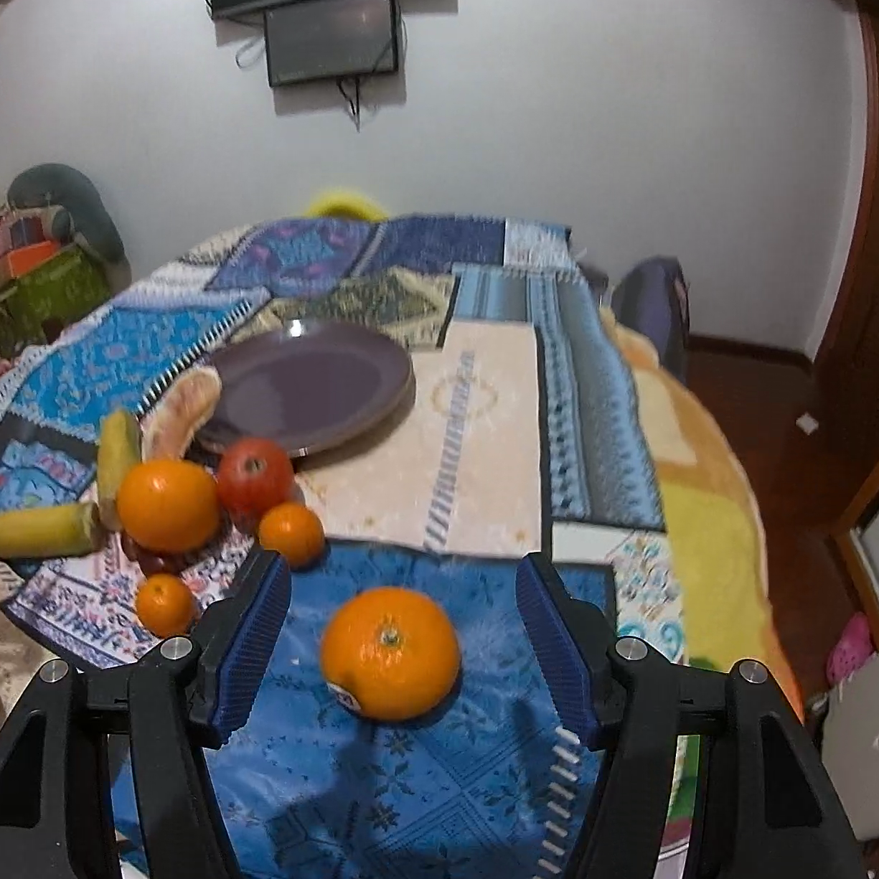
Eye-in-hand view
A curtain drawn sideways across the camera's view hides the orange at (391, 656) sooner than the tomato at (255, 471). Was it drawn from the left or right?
right

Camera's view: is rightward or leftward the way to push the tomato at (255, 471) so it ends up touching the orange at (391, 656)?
rightward

